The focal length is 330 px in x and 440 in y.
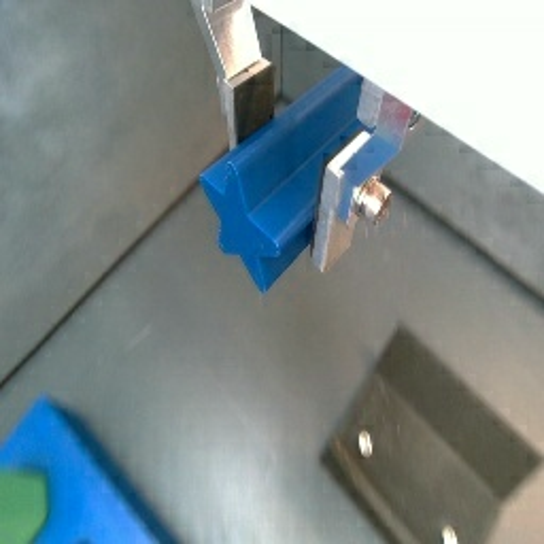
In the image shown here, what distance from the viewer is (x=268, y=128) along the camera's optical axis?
13.1cm

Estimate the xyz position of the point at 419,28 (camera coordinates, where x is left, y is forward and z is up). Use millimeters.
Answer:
(-31, 65, 37)

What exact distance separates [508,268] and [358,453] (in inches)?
7.99

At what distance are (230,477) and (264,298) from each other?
127mm

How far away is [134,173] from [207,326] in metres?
0.146

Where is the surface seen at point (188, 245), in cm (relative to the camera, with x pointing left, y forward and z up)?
(8.4, 36.3, 2.4)

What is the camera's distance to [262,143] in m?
0.125

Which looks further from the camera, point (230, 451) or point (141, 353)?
point (141, 353)

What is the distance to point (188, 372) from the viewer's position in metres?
0.312

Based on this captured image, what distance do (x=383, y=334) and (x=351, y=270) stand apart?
5.8 centimetres

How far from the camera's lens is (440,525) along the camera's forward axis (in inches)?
9.77

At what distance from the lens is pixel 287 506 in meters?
0.266

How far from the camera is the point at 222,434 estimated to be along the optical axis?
0.950ft

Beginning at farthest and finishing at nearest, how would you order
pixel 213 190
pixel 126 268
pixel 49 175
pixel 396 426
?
pixel 126 268 → pixel 49 175 → pixel 396 426 → pixel 213 190

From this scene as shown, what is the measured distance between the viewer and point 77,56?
315 millimetres

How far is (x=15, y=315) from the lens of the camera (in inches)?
12.30

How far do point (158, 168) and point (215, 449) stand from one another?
227 mm

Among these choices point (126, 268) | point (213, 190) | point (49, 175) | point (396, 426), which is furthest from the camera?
point (126, 268)

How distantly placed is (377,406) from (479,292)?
141 mm

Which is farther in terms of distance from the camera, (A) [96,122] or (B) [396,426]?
(A) [96,122]

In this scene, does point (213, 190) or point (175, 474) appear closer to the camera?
point (213, 190)

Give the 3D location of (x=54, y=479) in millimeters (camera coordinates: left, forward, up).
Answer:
(152, 237, -111)

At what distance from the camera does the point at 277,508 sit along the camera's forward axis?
266mm
